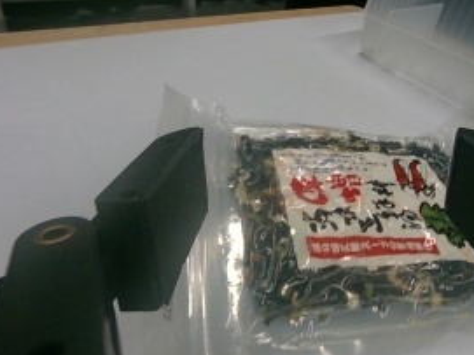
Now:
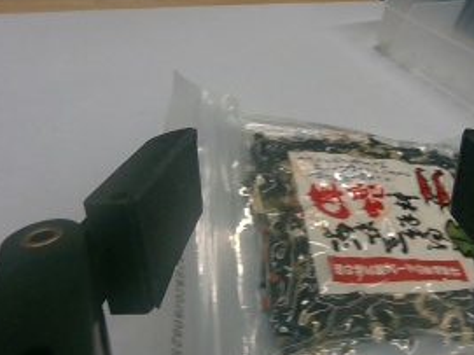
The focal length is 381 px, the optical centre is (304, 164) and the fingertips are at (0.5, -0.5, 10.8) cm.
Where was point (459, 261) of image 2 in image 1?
[431, 237]
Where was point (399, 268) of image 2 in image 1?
[373, 245]
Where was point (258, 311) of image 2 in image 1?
[242, 285]
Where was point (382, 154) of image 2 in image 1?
[361, 148]
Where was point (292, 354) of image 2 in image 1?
[273, 320]
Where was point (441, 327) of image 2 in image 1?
[413, 294]
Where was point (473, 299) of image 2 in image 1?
[443, 270]
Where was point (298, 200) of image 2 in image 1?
[279, 190]
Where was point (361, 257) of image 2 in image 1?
[337, 237]
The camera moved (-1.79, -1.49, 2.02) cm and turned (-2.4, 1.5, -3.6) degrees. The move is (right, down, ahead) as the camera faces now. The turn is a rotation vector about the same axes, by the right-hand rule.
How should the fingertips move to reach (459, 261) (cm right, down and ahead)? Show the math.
In image 1: (431, 237)
Lens distortion: small
Without the rotation = (431, 237) rotated by (2.4, -1.5, 3.6) degrees = (415, 227)
Parallax in x = 415 - 459 = -44 px
Pixels from centre = 415 - 304 = 111 px
Depth = (focal length × move right - pixels from centre × move ahead) / parallax = (381 × (-1.79) - 111 × 2.02) / (-44) = (-681.99 - 224.22) / (-44) = -906.21 / (-44) = 20.6 cm
Right of the camera = (x - centre x) × depth / focal length = (459 - 304) × 20.6 / 381 = 8.4 cm
Down from the camera = (y - centre y) × depth / focal length = (261 - 164) × 20.6 / 381 = 5.2 cm
From the fingertips = (right, down, depth) - fingertips = (8.4, 5.2, 20.6) - (0.5, -0.5, 10.8) = (7.9, 5.7, 9.8) cm
Is that point where the fingertips would close? no
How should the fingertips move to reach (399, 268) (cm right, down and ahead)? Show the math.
In image 1: (373, 245)
Lens distortion: small
Without the rotation = (373, 245) rotated by (2.4, -1.5, 3.6) degrees = (358, 232)
Parallax in x = 358 - 399 = -41 px
Pixels from centre = 358 - 304 = 54 px
Depth = (focal length × move right - pixels from centre × move ahead) / parallax = (381 × (-1.79) - 54 × 2.02) / (-41) = (-681.99 - 109.08) / (-41) = -791.07 / (-41) = 19.3 cm
Right of the camera = (x - centre x) × depth / focal length = (399 - 304) × 19.3 / 381 = 4.8 cm
Down from the camera = (y - centre y) × depth / focal length = (268 - 164) × 19.3 / 381 = 5.3 cm
From the fingertips = (right, down, depth) - fingertips = (4.8, 5.3, 19.3) - (0.5, -0.5, 10.8) = (4.3, 5.8, 8.5) cm
Is that point where the fingertips would close? no
